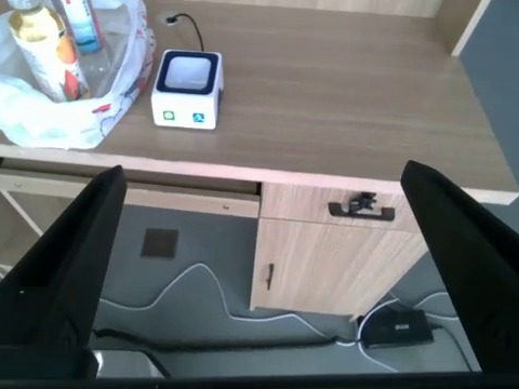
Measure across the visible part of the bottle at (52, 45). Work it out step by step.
Physical size ~ 7.0 cm
Edge pixels: (26, 59), (70, 37)
Size in pixels = sqrt((70 - 26)**2 + (59 - 37)**2) = 49 px
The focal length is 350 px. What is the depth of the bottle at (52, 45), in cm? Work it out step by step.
Distance = focal length * physical size / size in pixels = 350 * 7.0 / 49 = 50.0 cm
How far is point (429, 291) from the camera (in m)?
1.160
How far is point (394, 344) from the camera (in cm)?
105.5
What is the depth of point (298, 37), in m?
0.701
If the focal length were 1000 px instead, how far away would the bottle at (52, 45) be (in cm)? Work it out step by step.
Distance = focal length * physical size / size in pixels = 1000 * 7.0 / 49 = 142.9 cm
